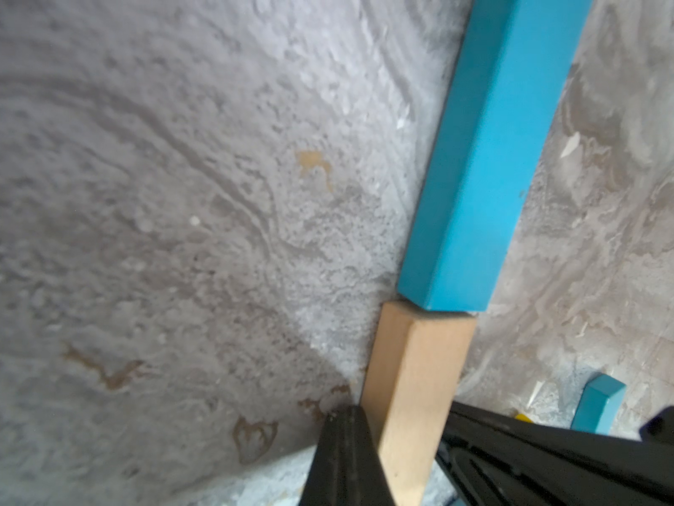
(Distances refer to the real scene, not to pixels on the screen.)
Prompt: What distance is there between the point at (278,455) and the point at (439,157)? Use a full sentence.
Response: The distance separating the point at (278,455) and the point at (439,157) is roughly 9.7 centimetres.

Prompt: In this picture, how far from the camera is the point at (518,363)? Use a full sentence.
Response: As far as I can tell, the point at (518,363) is 14.4 centimetres from the camera.

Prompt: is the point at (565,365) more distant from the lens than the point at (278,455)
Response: yes

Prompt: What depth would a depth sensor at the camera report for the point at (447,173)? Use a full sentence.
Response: Looking through the camera, the point at (447,173) is about 7.7 centimetres away.

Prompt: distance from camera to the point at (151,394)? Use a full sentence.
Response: From the viewpoint of this photo, the point at (151,394) is 6.6 centimetres away.

